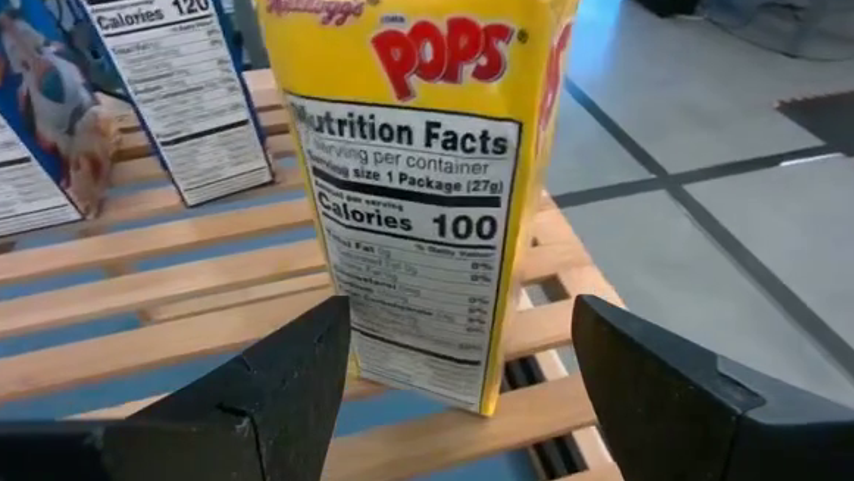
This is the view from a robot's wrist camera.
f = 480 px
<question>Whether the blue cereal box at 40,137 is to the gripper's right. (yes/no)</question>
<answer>No.</answer>
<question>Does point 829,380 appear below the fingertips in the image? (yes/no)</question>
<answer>Yes.</answer>
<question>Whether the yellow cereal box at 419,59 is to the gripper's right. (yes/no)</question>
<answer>No.</answer>
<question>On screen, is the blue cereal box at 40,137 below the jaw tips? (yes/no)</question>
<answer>No.</answer>
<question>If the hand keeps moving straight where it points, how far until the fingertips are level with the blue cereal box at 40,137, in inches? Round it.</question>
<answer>3 inches.</answer>
